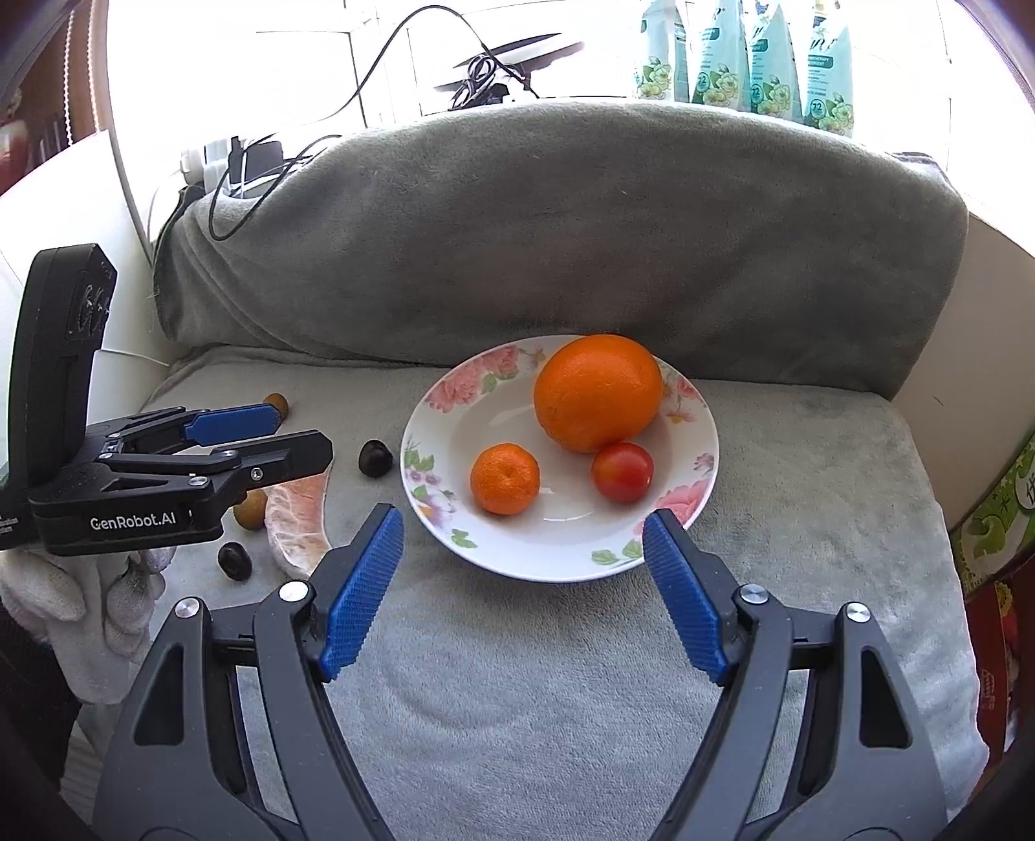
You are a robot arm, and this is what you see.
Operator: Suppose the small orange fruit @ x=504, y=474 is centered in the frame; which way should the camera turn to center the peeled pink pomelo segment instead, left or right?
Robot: left
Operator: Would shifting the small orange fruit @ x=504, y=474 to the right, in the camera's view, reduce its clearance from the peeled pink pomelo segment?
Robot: no
